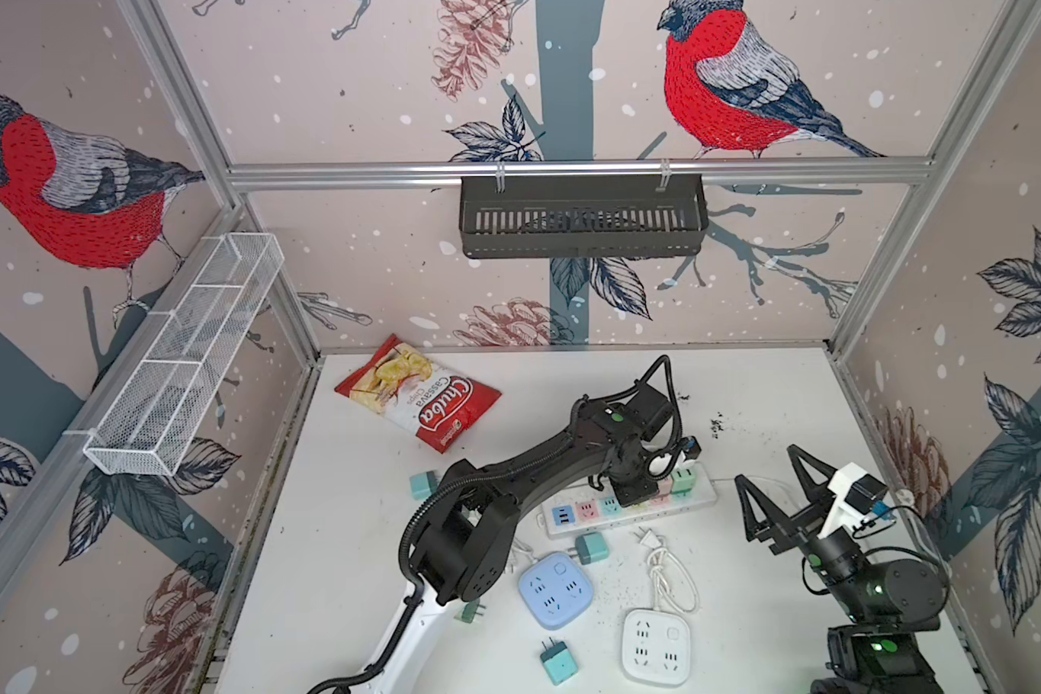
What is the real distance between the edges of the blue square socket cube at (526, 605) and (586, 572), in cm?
10.5
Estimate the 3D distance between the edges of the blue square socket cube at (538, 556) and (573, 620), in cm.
11.0
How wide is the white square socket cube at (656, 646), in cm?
10.3
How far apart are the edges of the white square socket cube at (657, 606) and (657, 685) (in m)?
0.108
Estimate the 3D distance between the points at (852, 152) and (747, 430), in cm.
52.0
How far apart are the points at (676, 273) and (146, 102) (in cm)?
92.6
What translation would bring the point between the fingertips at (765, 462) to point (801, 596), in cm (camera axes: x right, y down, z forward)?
4.5, 17.0, -0.2
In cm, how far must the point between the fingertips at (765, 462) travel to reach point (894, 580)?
19.3
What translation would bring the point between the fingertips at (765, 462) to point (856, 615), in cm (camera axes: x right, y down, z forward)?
7.3, 16.4, -7.7
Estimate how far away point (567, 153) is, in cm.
95.4
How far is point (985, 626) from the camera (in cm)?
86.5
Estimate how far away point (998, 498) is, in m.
0.819
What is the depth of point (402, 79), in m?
0.864
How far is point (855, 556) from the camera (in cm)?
63.7
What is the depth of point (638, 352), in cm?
126.2
